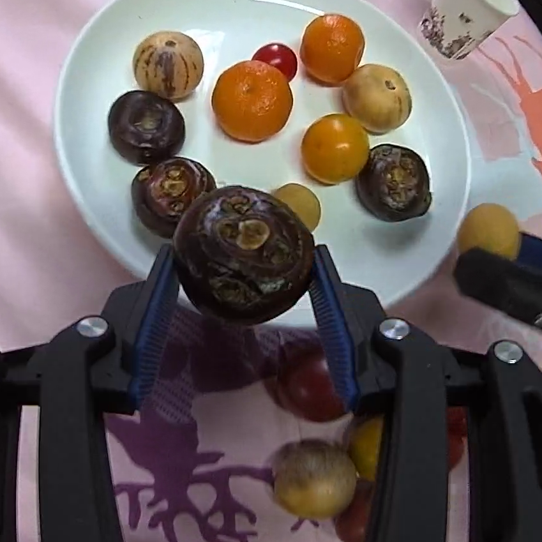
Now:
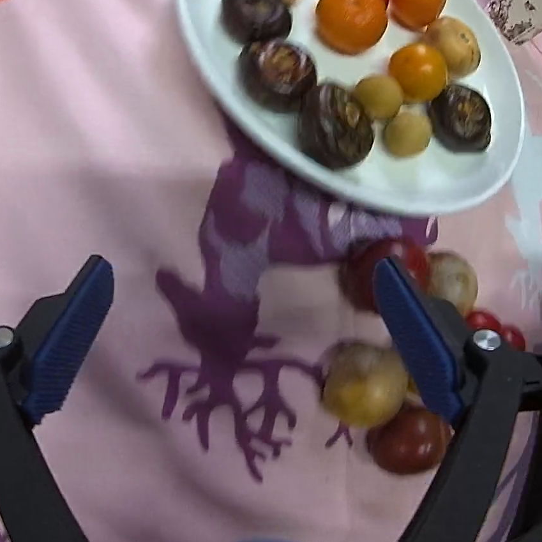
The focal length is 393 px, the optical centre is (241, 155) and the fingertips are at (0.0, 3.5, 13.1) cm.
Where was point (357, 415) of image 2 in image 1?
[306, 514]
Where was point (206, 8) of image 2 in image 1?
[92, 132]
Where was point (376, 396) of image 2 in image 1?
[324, 494]
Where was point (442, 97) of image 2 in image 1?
[368, 168]
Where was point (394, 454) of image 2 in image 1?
[355, 534]
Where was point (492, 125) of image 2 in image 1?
[431, 182]
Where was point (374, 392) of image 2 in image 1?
[319, 492]
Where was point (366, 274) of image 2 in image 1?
[296, 386]
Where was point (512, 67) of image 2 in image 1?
[452, 96]
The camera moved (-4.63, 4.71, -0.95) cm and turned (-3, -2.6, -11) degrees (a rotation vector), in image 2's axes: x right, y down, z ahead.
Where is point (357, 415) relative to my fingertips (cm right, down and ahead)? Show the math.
Same point in image 1: (306, 514)
Lens distortion: too large to triangulate
Depth ≈ 13.7 cm
Right of the camera ≈ 5.0 cm
Down from the camera ≈ 11.3 cm
From the fingertips = (right, down, depth) − fingertips = (5.0, 11.3, 13.7) − (0.0, 3.5, 13.1) = (5.0, 7.8, 0.6) cm
Would the fingertips close on that exact spot? no
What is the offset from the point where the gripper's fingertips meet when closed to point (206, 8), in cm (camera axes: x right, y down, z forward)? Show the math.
Same point in image 1: (92, 132)
Lens distortion: small
Corrected for the turn = (92, 132) rotated by (3, 2.6, 11) degrees = (120, 86)
Parallax in x = 120 − 206 = -86 px
Pixels from centre = 120 − 241 = -121 px
Depth = (focal length × move right − pixels from centre × move ahead) ÷ parallax = (393 × (-4.63) − (-121) × (-0.95)) ÷ (-86) = (-1819.59 − 114.95) ÷ (-86) = -1934.54 ÷ (-86) = 22.5 cm
Right of the camera ≈ -2.1 cm
Down from the camera ≈ -8.9 cm
From the fingertips = (right, down, depth) − fingertips = (-2.1, -8.9, 22.5) − (0.0, 3.5, 13.1) = (-2.1, -12.4, 9.4) cm
Would the fingertips close on that exact spot? no
